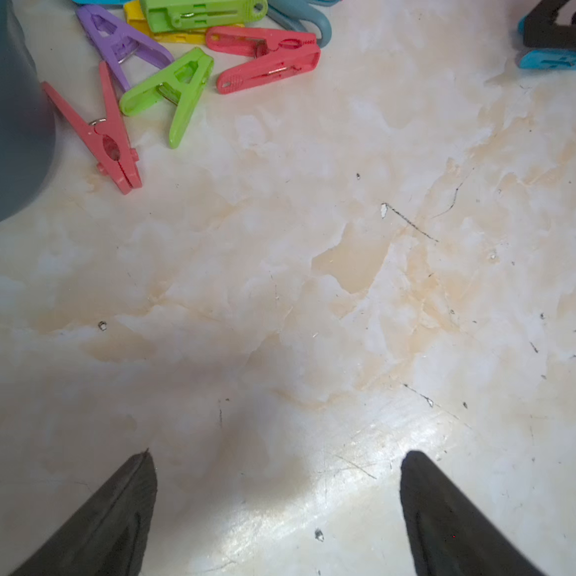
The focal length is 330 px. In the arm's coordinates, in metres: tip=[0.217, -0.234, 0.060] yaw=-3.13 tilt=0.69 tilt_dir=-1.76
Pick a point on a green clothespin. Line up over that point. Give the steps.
Green clothespin: at (177, 83)
Going straight down, the gripper lands at: (251, 437)
Error right in the image ≈ -0.036 m
Error up in the image ≈ 0.148 m
Image right, in the arm's axes = (cos(yaw), sin(yaw)) = (cos(-3.13), sin(-3.13)) = (-1.000, -0.012)
Image up, in the arm's axes = (-sin(yaw), cos(yaw)) = (0.012, -1.000)
Move = error right × image right + error up × image up = -0.036 × (-1.000, -0.012) + 0.148 × (0.012, -1.000) = (0.038, -0.148) m
Goal = tip + move = (0.217, -0.234) + (0.038, -0.148) = (0.255, -0.382) m
Length of the move = √(0.038² + (-0.148)²) = 0.153 m
Lined up already (within 0.02 m)? 0.153 ≥ 0.02, so no
